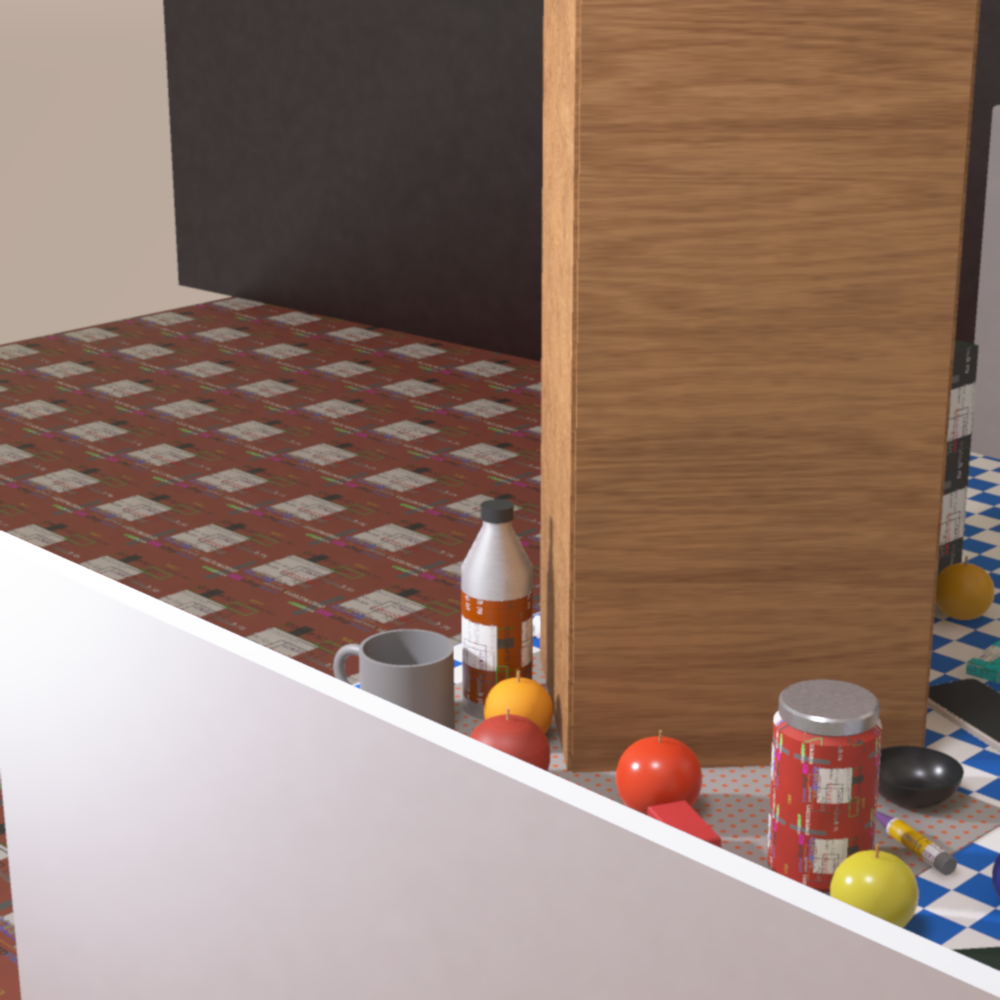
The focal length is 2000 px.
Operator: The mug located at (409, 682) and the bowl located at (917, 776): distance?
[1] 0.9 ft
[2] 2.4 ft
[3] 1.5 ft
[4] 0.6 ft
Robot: [3] 1.5 ft
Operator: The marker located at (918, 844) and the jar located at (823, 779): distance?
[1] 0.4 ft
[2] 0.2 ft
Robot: [1] 0.4 ft
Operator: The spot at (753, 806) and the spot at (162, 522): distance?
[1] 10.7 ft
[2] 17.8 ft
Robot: [1] 10.7 ft
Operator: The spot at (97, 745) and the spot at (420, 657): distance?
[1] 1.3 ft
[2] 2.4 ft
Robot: [1] 1.3 ft
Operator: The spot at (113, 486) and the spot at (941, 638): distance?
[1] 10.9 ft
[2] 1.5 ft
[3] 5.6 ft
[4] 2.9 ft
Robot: [1] 10.9 ft
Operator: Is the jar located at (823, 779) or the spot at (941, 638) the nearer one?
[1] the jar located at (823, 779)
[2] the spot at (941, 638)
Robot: [1] the jar located at (823, 779)
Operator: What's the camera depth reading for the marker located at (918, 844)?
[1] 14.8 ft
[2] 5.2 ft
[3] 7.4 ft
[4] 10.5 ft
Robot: [2] 5.2 ft
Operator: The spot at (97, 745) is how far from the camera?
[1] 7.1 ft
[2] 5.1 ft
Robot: [2] 5.1 ft
